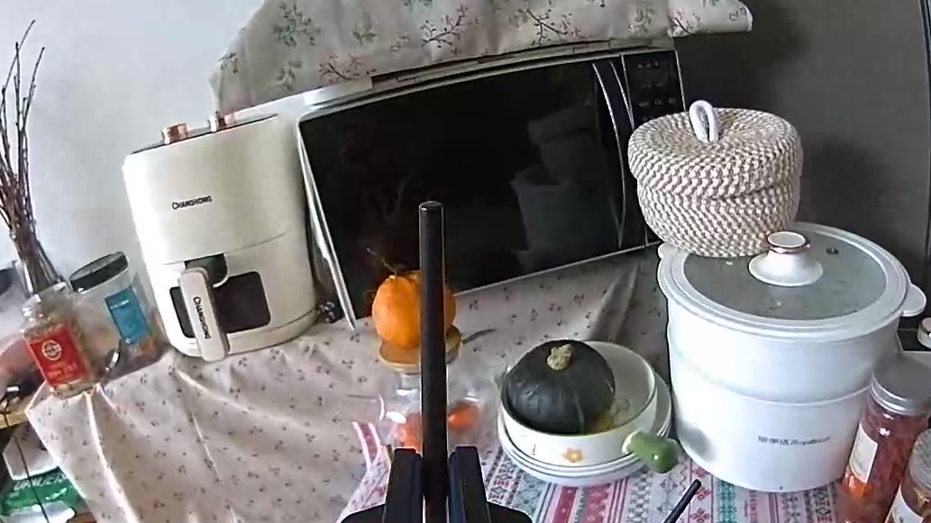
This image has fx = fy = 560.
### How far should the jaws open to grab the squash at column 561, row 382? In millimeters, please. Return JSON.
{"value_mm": 104}

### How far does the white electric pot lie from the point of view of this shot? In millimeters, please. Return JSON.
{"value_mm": 339}

